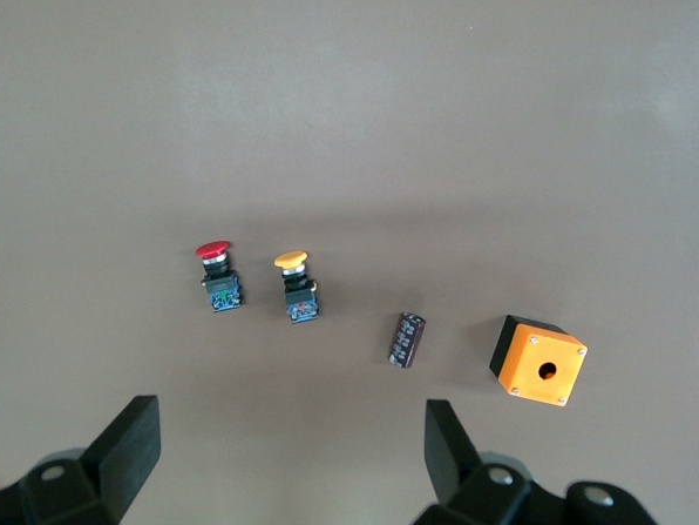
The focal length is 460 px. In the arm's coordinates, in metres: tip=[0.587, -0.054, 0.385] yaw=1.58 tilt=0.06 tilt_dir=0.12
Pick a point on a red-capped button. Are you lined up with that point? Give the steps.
Red-capped button: pixel (217, 276)
Going straight down, the gripper lands at: (312, 238)
Error right in the picture ≈ -0.110 m
Error up in the picture ≈ -0.040 m
Picture right, in the arm's axes = (cos(yaw), sin(yaw)) = (cos(1.58), sin(1.58)) = (-0.009, 1.000)
Picture up, in the arm's axes = (-sin(yaw), cos(yaw)) = (-1.000, -0.009)
Move = error right × picture right + error up × picture up = -0.110 × (-0.009, 1.000) + (-0.040) × (-1.000, -0.009) = (0.041, -0.110) m
Target = tip + move = (0.587, -0.054) + (0.041, -0.110) = (0.628, -0.164) m
Distance to move = √(0.041² + (-0.110)²) = 0.117 m
Lined up (within 0.02 m)? 0.117 ≥ 0.02, so no
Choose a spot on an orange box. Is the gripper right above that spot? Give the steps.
Orange box: pixel (541, 362)
Going straight down, the gripper lands at: (312, 238)
Error right in the picture ≈ 0.259 m
Error up in the picture ≈ -0.135 m
Picture right, in the arm's axes = (cos(yaw), sin(yaw)) = (cos(1.58), sin(1.58)) = (-0.009, 1.000)
Picture up, in the arm's axes = (-sin(yaw), cos(yaw)) = (-1.000, -0.009)
Move = error right × picture right + error up × picture up = 0.259 × (-0.009, 1.000) + (-0.135) × (-1.000, -0.009) = (0.133, 0.260) m
Target = tip + move = (0.587, -0.054) + (0.133, 0.260) = (0.720, 0.206) m
Distance to move = √(0.133² + 0.260²) = 0.292 m
Lined up (within 0.02 m)? 0.292 ≥ 0.02, so no
